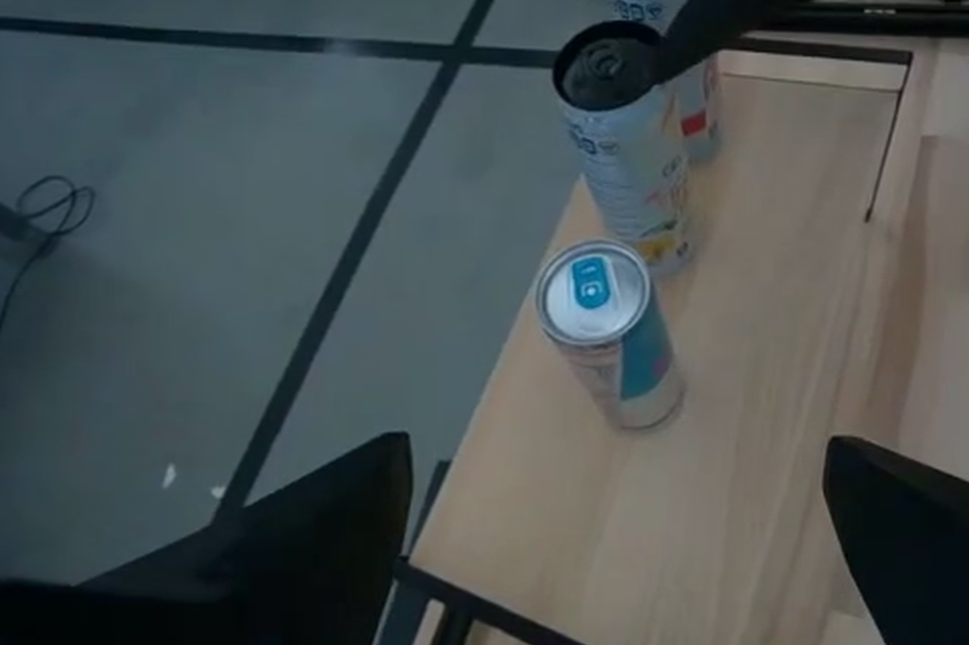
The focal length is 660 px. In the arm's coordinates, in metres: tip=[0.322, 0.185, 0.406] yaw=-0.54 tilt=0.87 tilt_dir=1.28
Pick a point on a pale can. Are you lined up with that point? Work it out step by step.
Pale can: at (700, 130)
Spot straight below the gripper: (743, 629)
Gap right in the image: about 0.011 m (as if seen from straight overhead; perspective puts the point's pixel left of the landing spot)
Gap up in the image: about 0.297 m
Image right, in the arm's axes = (cos(yaw), sin(yaw)) = (cos(-0.54), sin(-0.54)) = (0.858, -0.514)
Image up, in the arm's axes = (-sin(yaw), cos(yaw)) = (0.514, 0.858)
Move = gap right * image right + gap up * image up = 0.011 * (0.858, -0.514) + 0.297 * (0.514, 0.858) = (0.162, 0.249) m
Target = tip + move = (0.322, 0.185) + (0.162, 0.249) = (0.484, 0.434) m
Distance to move = sqrt(0.162^2 + 0.249^2) = 0.297 m
Lined up (within 0.02 m)? 0.297 >= 0.02, so no
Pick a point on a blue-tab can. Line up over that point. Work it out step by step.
Blue-tab can: at (597, 304)
Spot straight below the gripper: (743, 629)
Gap right in the image: about -0.038 m
Gap up in the image: about 0.118 m
Image right, in the arm's axes = (cos(yaw), sin(yaw)) = (cos(-0.54), sin(-0.54)) = (0.858, -0.514)
Image up, in the arm's axes = (-sin(yaw), cos(yaw)) = (0.514, 0.858)
Move = gap right * image right + gap up * image up = -0.038 * (0.858, -0.514) + 0.118 * (0.514, 0.858) = (0.028, 0.121) m
Target = tip + move = (0.322, 0.185) + (0.028, 0.121) = (0.350, 0.306) m
Distance to move = sqrt(0.028^2 + 0.121^2) = 0.124 m
Lined up already (within 0.02 m)? 0.124 >= 0.02, so no
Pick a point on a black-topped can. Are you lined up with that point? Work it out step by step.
Black-topped can: at (620, 110)
Spot straight below the gripper: (743, 629)
Gap right in the image: about -0.020 m
Gap up in the image: about 0.203 m
Image right, in the arm's axes = (cos(yaw), sin(yaw)) = (cos(-0.54), sin(-0.54)) = (0.858, -0.514)
Image up, in the arm's axes = (-sin(yaw), cos(yaw)) = (0.514, 0.858)
Move = gap right * image right + gap up * image up = -0.020 * (0.858, -0.514) + 0.203 * (0.514, 0.858) = (0.087, 0.184) m
Target = tip + move = (0.322, 0.185) + (0.087, 0.184) = (0.409, 0.369) m
Distance to move = sqrt(0.087^2 + 0.184^2) = 0.204 m
Lined up (within 0.02 m)? 0.204 >= 0.02, so no
